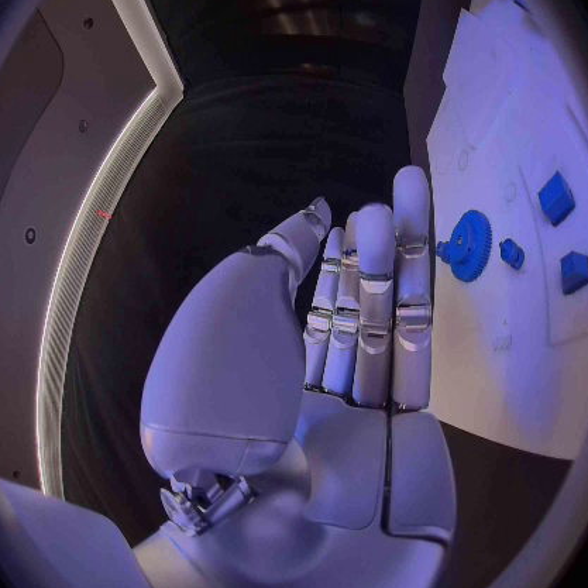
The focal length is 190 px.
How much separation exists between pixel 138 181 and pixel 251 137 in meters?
0.859

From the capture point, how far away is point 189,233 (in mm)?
745

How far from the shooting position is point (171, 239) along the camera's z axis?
0.759 meters

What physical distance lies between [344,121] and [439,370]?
0.893m

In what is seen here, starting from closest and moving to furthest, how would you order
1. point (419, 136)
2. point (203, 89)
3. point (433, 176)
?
point (433, 176) → point (419, 136) → point (203, 89)

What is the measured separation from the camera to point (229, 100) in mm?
938

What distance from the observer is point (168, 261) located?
2.409 feet

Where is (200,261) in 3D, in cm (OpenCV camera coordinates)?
(-37.0, -10.1, 70.3)

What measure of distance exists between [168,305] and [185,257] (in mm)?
177

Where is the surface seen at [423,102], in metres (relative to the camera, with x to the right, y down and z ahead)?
(0.294, -0.331, 0.281)

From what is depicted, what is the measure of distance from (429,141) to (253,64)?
1.399 m

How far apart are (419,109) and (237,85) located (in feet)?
4.100

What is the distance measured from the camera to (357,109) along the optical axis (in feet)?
2.406

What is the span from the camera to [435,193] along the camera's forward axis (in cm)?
24.1

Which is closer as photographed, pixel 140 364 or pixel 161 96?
pixel 140 364

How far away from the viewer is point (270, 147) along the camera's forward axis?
2.517ft

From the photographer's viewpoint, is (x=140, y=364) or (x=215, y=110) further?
(x=215, y=110)

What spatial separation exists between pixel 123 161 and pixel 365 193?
159.4cm

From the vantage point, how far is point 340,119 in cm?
73.5

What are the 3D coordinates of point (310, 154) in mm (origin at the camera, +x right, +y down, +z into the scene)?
(75, -467, 718)

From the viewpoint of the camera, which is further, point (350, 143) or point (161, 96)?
point (161, 96)

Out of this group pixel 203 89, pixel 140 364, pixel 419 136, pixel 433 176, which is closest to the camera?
pixel 433 176

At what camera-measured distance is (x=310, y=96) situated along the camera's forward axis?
805 mm
